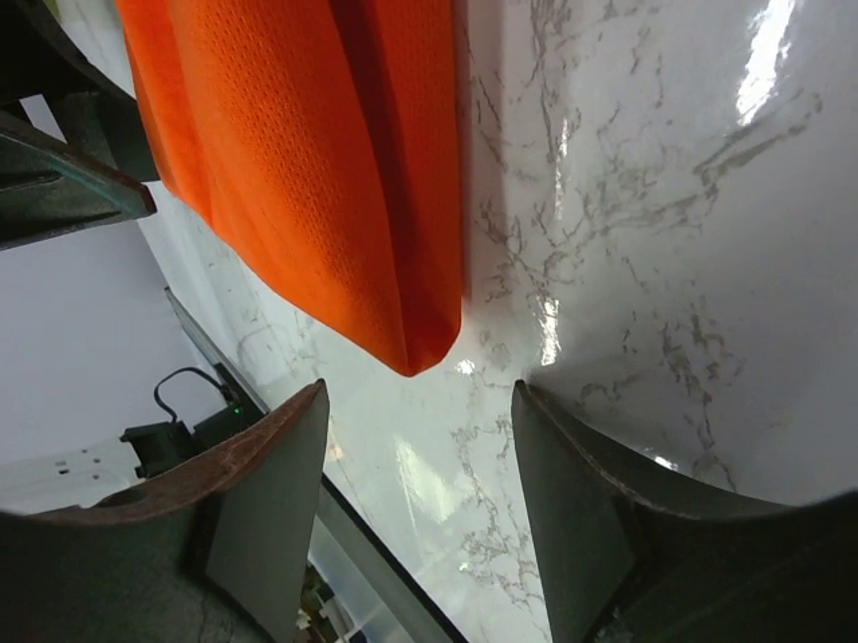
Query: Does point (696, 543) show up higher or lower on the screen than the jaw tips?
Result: lower
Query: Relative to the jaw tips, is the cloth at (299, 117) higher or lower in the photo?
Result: higher
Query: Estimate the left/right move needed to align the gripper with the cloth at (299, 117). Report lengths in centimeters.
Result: 2.1 to the left
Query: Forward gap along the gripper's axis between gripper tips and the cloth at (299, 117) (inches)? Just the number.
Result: 0.4
